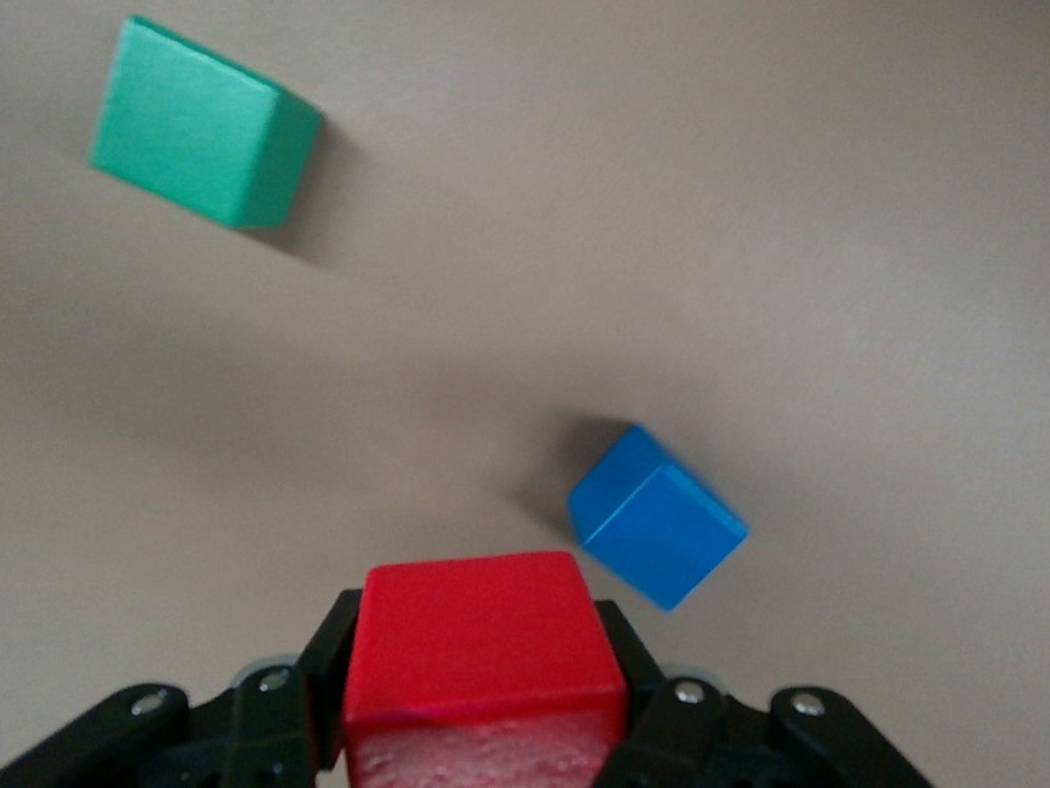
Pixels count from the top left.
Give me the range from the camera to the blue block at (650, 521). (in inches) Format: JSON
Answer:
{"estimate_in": 9.7}
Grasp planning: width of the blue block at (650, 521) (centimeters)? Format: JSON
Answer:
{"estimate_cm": 6.5}
